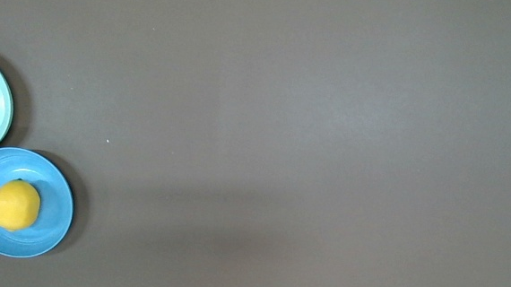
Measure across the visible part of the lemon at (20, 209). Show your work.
Actual span ~ 8.5 cm
Endpoints: (20, 179), (20, 229)
Span in the image = 229 - 179 = 50 px
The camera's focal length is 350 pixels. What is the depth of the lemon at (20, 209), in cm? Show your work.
Depth = focal length * actual span / span in the image = 350 * 8.5 / 50 = 59.5 cm
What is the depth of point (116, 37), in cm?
59.1
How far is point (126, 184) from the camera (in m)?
0.628
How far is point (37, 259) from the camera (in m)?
0.650
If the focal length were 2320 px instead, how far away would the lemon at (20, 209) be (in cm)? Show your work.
Depth = focal length * actual span / span in the image = 2320 * 8.5 / 50 = 394.4 cm
